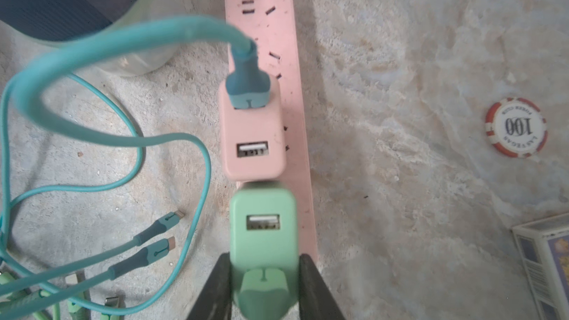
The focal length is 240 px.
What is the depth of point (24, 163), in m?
0.174
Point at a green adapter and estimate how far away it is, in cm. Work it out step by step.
Position in the image: (264, 210)
Opposite edges: (229, 254), (298, 254)
Apparent size = 298 - 229 = 69 px
Actual size ~ 2.4 cm
Distance = focal length * actual size / apparent size = 240 * 2.4 / 69 = 8.3 cm
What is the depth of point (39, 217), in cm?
16.9
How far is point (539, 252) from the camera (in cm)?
14.5
